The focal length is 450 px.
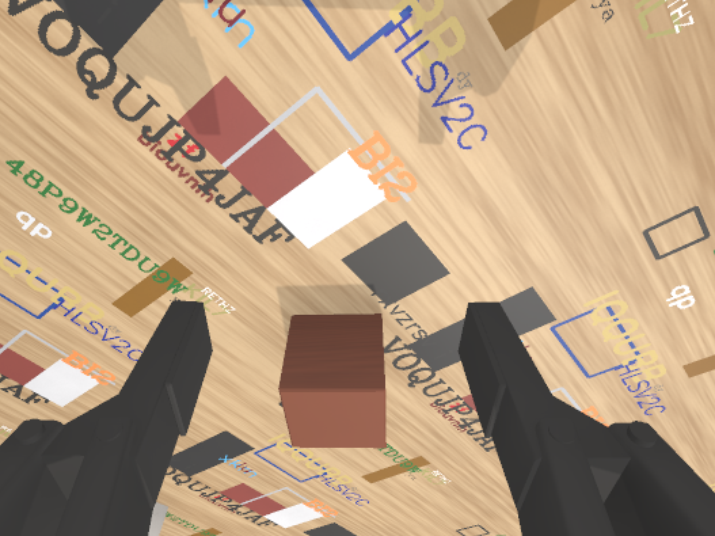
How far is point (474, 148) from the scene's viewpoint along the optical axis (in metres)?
0.167

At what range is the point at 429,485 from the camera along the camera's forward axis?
0.331m

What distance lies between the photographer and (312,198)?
18.1cm

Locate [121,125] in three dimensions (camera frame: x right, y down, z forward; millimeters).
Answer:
(-89, -54, 161)

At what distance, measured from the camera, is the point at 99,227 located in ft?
0.627

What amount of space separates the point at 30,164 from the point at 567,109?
207 millimetres

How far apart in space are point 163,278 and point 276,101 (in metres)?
0.106

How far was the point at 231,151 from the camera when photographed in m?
0.168

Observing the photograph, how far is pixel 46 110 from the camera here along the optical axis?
6.21 inches

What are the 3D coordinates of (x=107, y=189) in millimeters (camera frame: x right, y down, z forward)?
(-104, -33, 179)

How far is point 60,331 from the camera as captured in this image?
0.770 feet

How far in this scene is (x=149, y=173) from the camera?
0.571ft
